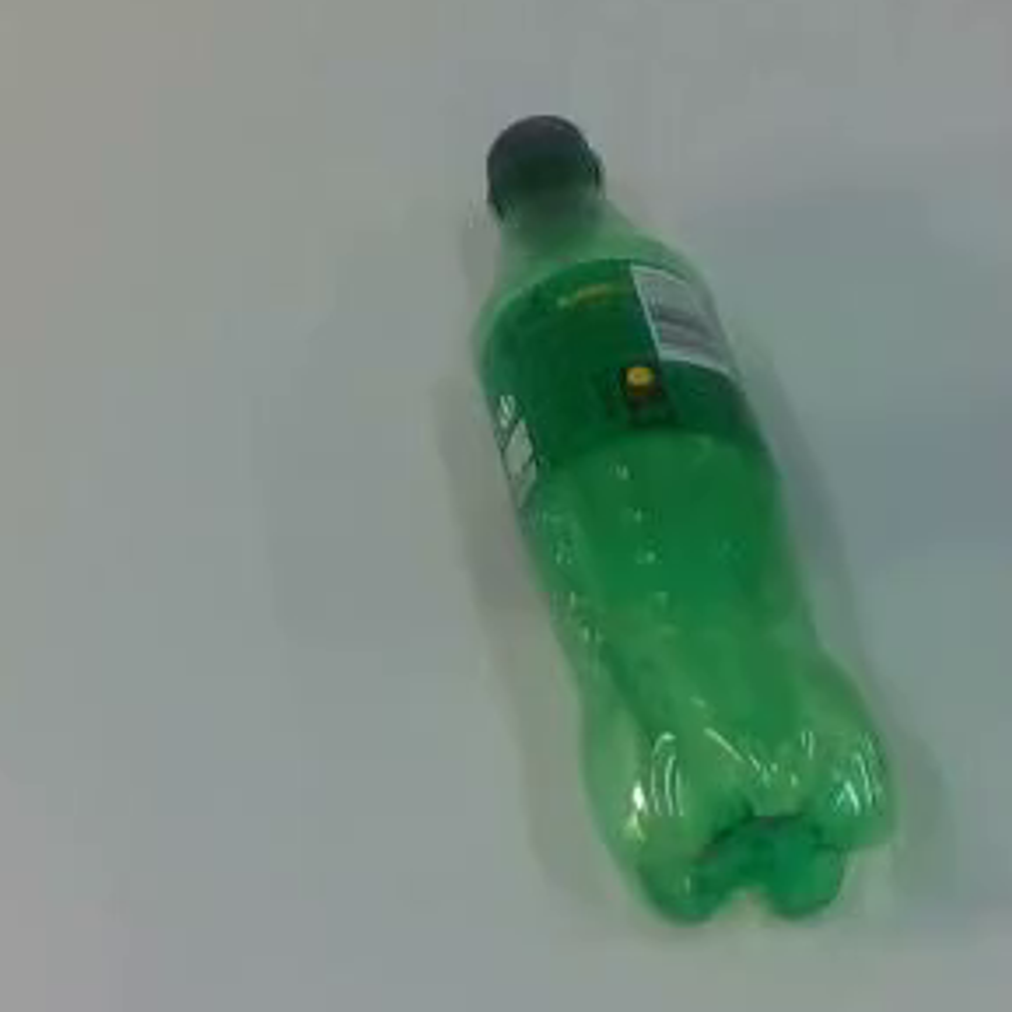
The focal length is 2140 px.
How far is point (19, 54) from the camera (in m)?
0.70
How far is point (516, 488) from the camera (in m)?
0.49
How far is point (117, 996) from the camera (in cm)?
46.8
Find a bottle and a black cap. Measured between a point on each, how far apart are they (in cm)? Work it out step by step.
Bottle: pixel (737, 768), depth ≈ 42.6 cm
Black cap: pixel (541, 152), depth ≈ 56.4 cm
Gap in the image plane ≈ 15.6 cm
Depth gap = 56.4 − 42.6 = 13.8 cm
Distance = √(gap in the image plane² + depth gap²) = √(15.6² + 13.8²) = 20.8 cm
